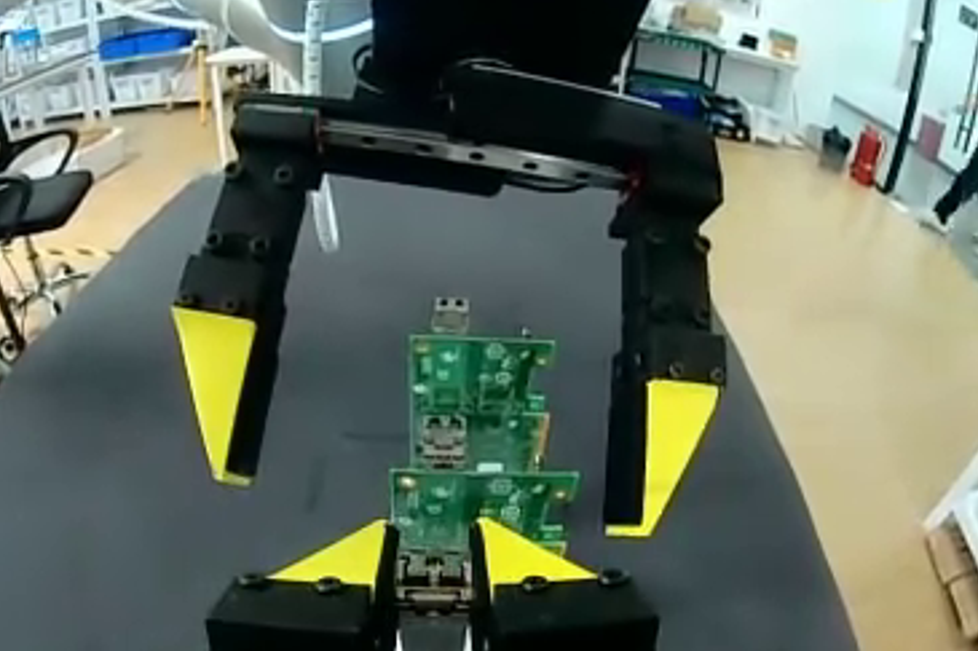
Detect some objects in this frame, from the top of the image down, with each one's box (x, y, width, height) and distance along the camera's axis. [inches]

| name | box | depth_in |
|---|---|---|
| cardboard box | [670, 3, 53, 32] | 139.2 |
| red fire extinguisher | [849, 126, 35, 62] | 127.3 |

